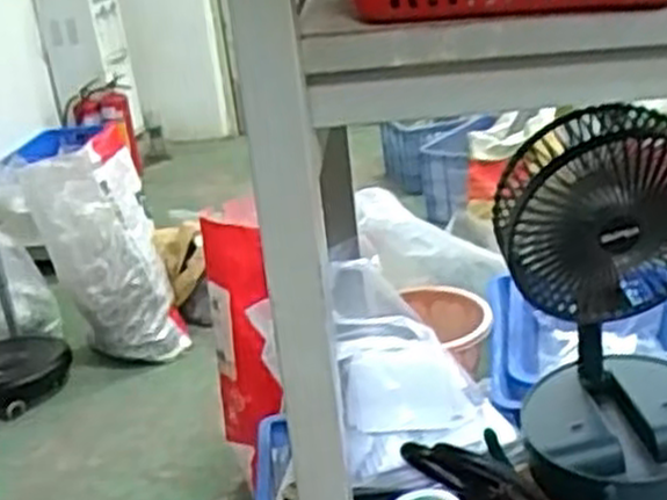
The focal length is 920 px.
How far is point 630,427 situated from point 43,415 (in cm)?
189.0

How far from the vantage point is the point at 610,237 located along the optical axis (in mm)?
635

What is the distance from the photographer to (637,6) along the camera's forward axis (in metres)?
0.46

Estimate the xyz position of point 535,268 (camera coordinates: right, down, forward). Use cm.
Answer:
(14.7, 1.4, 66.1)

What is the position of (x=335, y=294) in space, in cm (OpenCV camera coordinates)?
(0.2, 3.7, 78.4)

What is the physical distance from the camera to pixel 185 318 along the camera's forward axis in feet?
8.46

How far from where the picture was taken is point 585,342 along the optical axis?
30.08 inches

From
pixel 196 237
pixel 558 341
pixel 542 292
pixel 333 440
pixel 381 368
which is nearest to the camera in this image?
pixel 333 440

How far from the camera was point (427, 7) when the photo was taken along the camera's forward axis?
469 mm

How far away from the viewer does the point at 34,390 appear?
235.0 centimetres

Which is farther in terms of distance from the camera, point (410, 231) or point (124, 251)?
point (124, 251)

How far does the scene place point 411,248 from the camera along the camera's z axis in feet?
3.43

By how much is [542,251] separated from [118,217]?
1.85 meters

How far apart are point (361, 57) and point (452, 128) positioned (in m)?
2.49

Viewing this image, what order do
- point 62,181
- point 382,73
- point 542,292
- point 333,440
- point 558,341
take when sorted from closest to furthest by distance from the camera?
1. point 382,73
2. point 333,440
3. point 542,292
4. point 558,341
5. point 62,181

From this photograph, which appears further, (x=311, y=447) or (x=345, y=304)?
(x=345, y=304)

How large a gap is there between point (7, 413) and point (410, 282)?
1560 mm

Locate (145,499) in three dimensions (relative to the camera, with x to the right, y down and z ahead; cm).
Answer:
(-39.5, 52.5, 198.8)

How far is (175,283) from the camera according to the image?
2490 mm

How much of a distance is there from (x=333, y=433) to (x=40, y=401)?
198.3 cm

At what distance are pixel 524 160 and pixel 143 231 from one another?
1924mm

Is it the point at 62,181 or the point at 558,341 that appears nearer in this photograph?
the point at 558,341

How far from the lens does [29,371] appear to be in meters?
2.39
